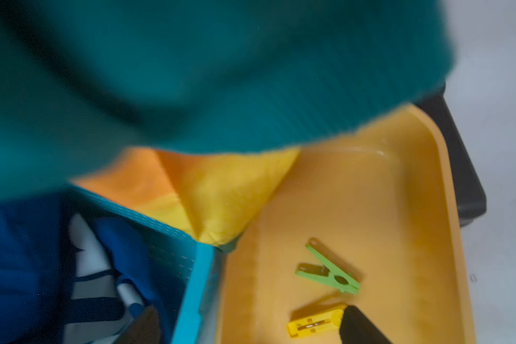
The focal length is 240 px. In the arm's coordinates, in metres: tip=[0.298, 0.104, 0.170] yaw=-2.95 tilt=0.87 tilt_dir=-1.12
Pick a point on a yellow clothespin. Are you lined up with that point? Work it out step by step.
Yellow clothespin: pixel (313, 325)
Going straight down, the gripper lands at: (297, 299)
Offset right in the image ~ 0.013 m
Offset up in the image ~ -0.020 m
Image right, in the arm's axes = (cos(yaw), sin(yaw)) = (cos(-2.95), sin(-2.95)) = (-0.982, -0.190)
Image up, in the arm's axes = (-sin(yaw), cos(yaw)) = (0.190, -0.982)
Move = offset right * image right + offset up * image up = 0.013 * (-0.982, -0.190) + (-0.020) * (0.190, -0.982) = (-0.017, 0.017) m
Target = tip + move = (0.298, 0.104) + (-0.017, 0.017) = (0.281, 0.121) m
Distance to move = sqrt((-0.017)**2 + 0.017**2) = 0.024 m
Lined up (within 0.02 m)? 0.024 >= 0.02, so no
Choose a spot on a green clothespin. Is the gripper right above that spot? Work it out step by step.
Green clothespin: pixel (328, 271)
Going straight down, the gripper lands at: (297, 299)
Offset right in the image ~ 0.031 m
Offset up in the image ~ 0.024 m
Image right, in the arm's axes = (cos(yaw), sin(yaw)) = (cos(-2.95), sin(-2.95)) = (-0.982, -0.190)
Image up, in the arm's axes = (-sin(yaw), cos(yaw)) = (0.190, -0.982)
Move = offset right * image right + offset up * image up = 0.031 * (-0.982, -0.190) + 0.024 * (0.190, -0.982) = (-0.026, -0.029) m
Target = tip + move = (0.298, 0.104) + (-0.026, -0.029) = (0.272, 0.075) m
Distance to move = sqrt((-0.026)**2 + (-0.029)**2) = 0.039 m
Lined up (within 0.02 m)? 0.039 >= 0.02, so no
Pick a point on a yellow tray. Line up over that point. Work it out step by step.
Yellow tray: pixel (402, 198)
Going straight down, the gripper lands at: (297, 299)
Offset right in the image ~ 0.104 m
Offset up in the image ~ 0.085 m
Image right, in the arm's axes = (cos(yaw), sin(yaw)) = (cos(-2.95), sin(-2.95)) = (-0.982, -0.190)
Image up, in the arm's axes = (-sin(yaw), cos(yaw)) = (0.190, -0.982)
Move = offset right * image right + offset up * image up = 0.104 * (-0.982, -0.190) + 0.085 * (0.190, -0.982) = (-0.086, -0.103) m
Target = tip + move = (0.298, 0.104) + (-0.086, -0.103) = (0.212, 0.001) m
Distance to move = sqrt((-0.086)**2 + (-0.103)**2) = 0.134 m
Lined up already (within 0.02 m)? 0.134 >= 0.02, so no
